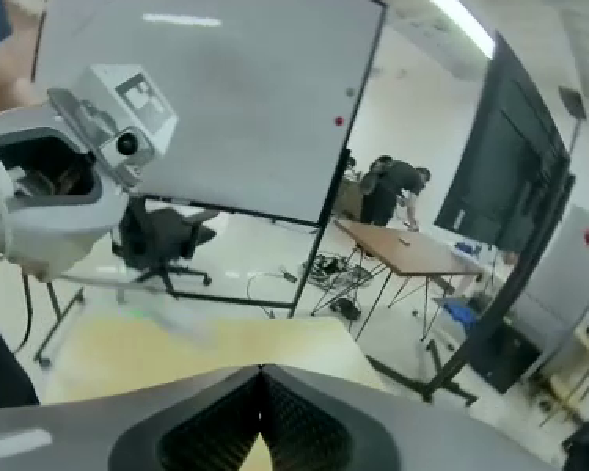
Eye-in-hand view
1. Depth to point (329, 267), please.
~8 feet.
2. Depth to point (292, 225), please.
~11 feet.
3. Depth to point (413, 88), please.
~11 feet.
